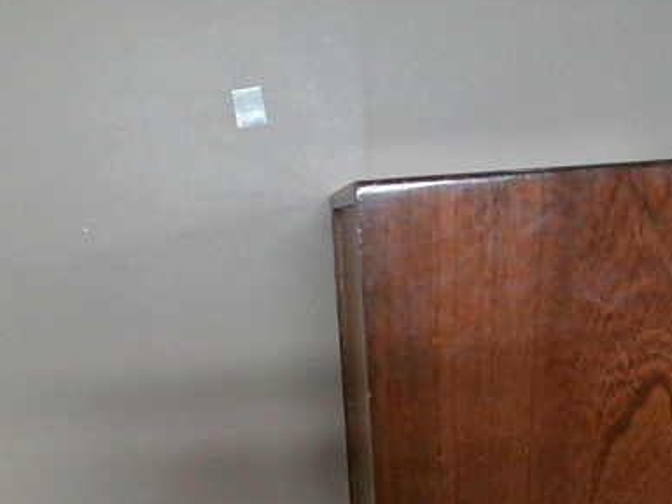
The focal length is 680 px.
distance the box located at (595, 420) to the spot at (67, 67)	461 millimetres.
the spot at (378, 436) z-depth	361 millimetres.
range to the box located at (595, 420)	372 millimetres.
